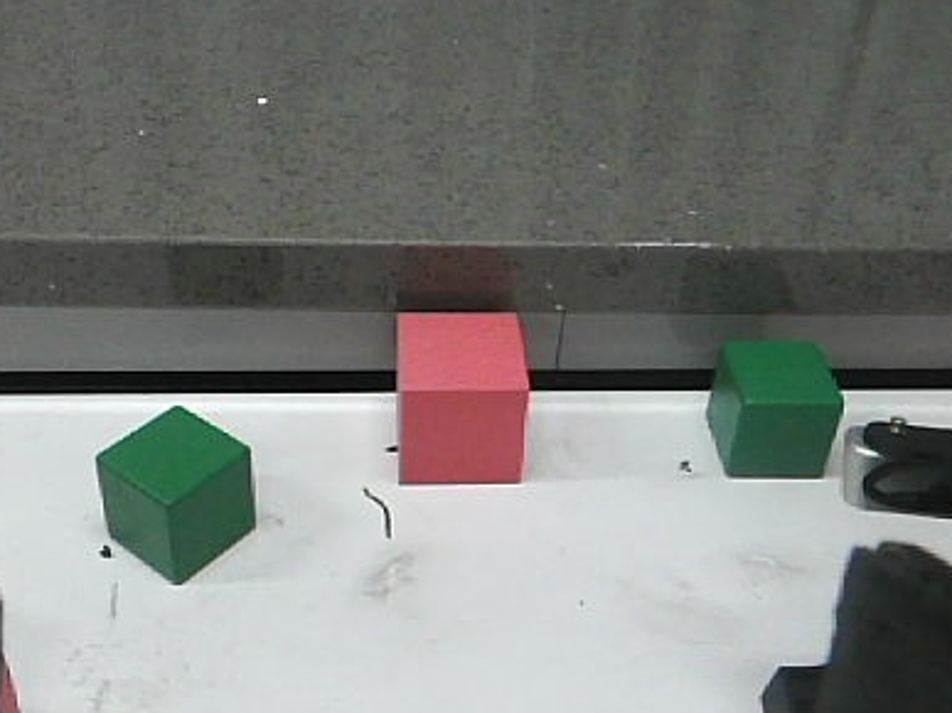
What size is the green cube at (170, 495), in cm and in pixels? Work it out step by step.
Actual span ≈ 7.1 cm
Opposite edges: (114, 538), (240, 443)
Apparent span = sqrt((240 - 114)^2 + (538 - 443)^2) = 158 px
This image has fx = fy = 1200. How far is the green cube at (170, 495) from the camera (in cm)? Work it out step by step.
Depth = focal length * actual span / apparent span = 1200 * 7.1 / 158 = 53.9 cm
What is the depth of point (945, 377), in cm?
65.3
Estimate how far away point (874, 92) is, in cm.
74.0
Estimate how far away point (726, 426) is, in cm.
59.1
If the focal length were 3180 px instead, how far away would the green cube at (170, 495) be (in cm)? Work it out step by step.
Depth = focal length * actual span / apparent span = 3180 * 7.1 / 158 = 142.9 cm
